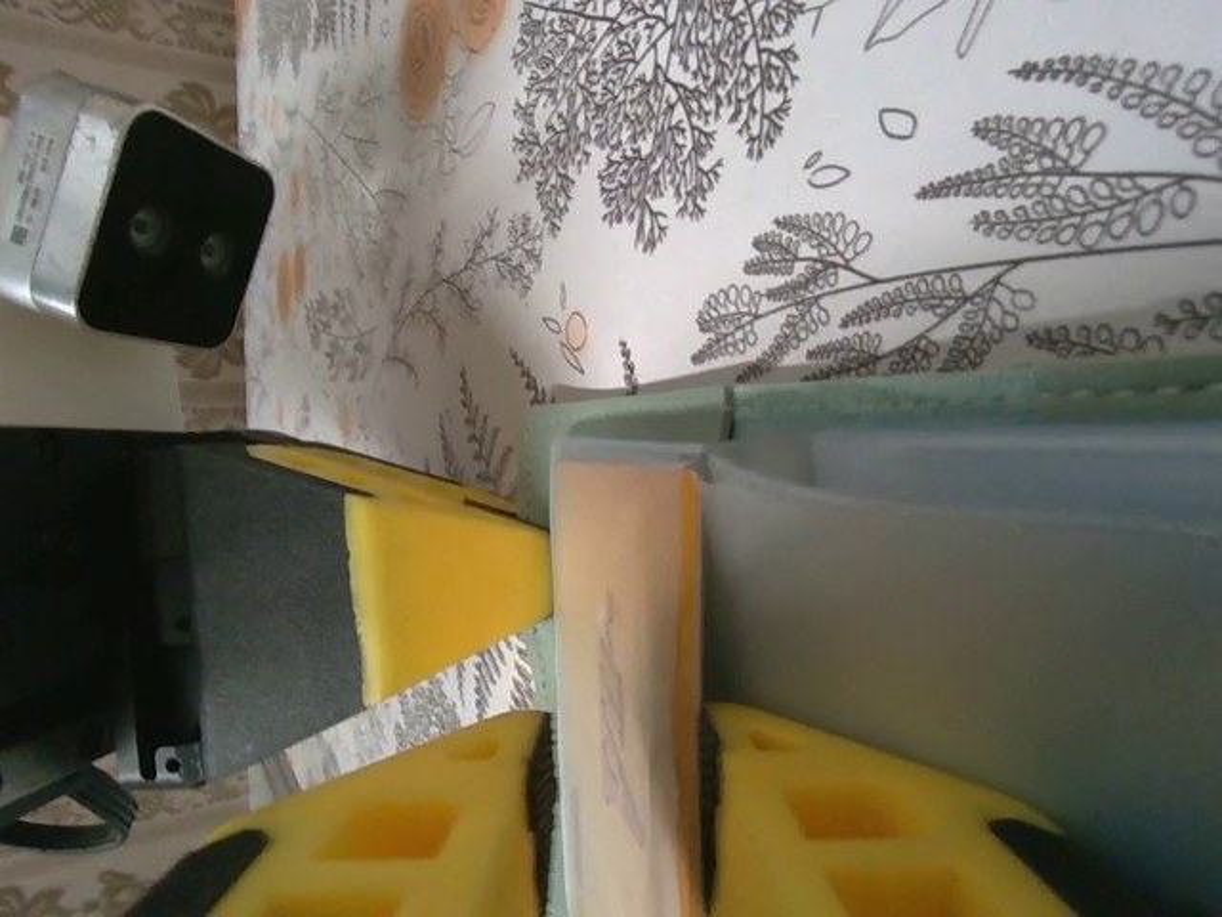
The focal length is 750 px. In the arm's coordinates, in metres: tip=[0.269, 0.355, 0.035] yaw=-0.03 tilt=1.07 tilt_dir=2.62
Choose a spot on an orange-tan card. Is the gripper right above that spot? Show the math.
Orange-tan card: at (621, 612)
Going straight down, the gripper lands at: (666, 731)
Offset right in the picture ≈ -0.012 m
Offset up in the picture ≈ 0.014 m
Picture right, in the arm's axes = (cos(yaw), sin(yaw)) = (cos(-0.03), sin(-0.03)) = (1.000, -0.030)
Picture up, in the arm's axes = (-sin(yaw), cos(yaw)) = (0.030, 1.000)
Move = offset right × picture right + offset up × picture up = -0.012 × (1.000, -0.030) + 0.014 × (0.030, 1.000) = (-0.012, 0.014) m
New position = tip + move = (0.269, 0.355) + (-0.012, 0.014) = (0.257, 0.369) m
Length of the move = √((-0.012)² + 0.014²) = 0.018 m
Lined up (within 0.02 m)? 0.018 < 0.02, so yes
